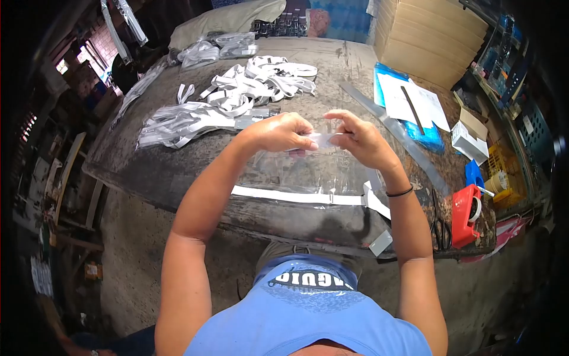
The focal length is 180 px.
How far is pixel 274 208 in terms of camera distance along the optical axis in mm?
511

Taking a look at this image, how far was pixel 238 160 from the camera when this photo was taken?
0.28 m

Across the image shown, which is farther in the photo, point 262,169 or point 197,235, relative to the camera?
point 262,169

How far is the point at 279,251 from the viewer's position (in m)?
0.56

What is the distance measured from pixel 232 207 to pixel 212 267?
3.051 feet

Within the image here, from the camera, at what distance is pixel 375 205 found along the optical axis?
48.3 centimetres

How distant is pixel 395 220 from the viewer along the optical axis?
309 millimetres

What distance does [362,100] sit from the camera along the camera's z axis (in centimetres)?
66.1

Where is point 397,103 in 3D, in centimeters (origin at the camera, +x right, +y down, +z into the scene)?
(47.5, -33.1, 62.2)

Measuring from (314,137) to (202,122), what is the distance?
0.46 m

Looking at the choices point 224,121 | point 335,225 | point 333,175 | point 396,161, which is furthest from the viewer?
point 224,121

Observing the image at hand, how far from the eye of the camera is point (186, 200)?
0.27 m

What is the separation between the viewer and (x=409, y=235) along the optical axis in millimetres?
275

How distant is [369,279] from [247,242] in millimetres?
882

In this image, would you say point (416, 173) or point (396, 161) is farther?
point (416, 173)

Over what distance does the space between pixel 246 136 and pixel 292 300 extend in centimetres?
26.4

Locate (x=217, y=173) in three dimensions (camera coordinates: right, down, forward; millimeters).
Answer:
(-108, -13, 271)

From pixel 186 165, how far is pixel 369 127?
23.43 inches

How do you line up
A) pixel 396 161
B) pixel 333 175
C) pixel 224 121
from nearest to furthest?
pixel 396 161 → pixel 333 175 → pixel 224 121

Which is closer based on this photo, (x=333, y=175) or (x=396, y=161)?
(x=396, y=161)

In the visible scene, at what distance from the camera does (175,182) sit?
0.55 m

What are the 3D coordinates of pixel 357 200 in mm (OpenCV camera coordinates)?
(206, 55, 496)

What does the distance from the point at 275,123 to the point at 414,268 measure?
35.7 cm
